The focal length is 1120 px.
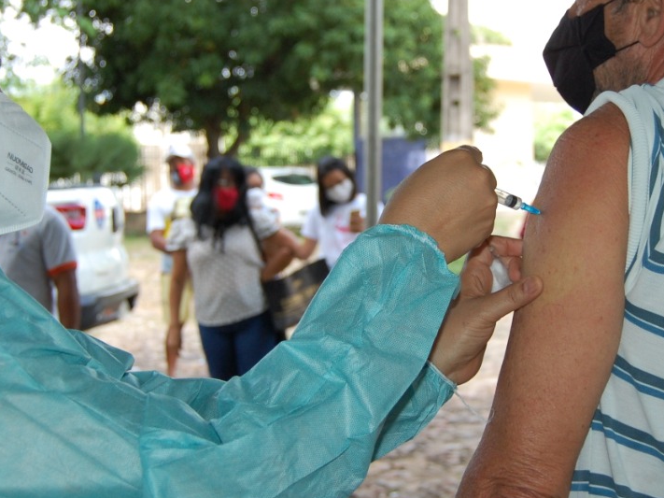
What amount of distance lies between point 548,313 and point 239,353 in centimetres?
492

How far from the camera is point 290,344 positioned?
130 cm

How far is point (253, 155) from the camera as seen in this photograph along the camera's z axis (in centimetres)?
3337

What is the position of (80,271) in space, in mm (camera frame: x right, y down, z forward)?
(-1925, 171, 8717)

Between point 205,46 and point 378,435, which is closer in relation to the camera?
point 378,435

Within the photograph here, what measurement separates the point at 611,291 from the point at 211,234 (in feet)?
16.7

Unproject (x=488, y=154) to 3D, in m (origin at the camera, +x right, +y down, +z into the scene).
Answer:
(2.83, -1.70, 20.14)

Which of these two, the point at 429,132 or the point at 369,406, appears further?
the point at 429,132

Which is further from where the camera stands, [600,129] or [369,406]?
[600,129]

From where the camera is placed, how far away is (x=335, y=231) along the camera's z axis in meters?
7.89

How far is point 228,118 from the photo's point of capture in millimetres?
22259

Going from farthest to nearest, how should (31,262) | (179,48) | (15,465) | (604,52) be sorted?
(179,48), (31,262), (604,52), (15,465)

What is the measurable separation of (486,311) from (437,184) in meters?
0.22

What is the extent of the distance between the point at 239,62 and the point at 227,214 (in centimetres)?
1510

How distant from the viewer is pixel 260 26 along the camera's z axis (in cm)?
2013

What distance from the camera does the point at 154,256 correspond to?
755 inches

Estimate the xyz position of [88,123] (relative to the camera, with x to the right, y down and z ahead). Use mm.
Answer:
(-8840, -4550, 41160)

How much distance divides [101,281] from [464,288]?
292 inches

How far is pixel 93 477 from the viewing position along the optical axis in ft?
3.83

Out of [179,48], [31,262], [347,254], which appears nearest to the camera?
[347,254]

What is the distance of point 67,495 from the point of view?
45.8 inches

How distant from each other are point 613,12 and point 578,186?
1.25 ft

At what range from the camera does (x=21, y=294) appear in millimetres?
1292
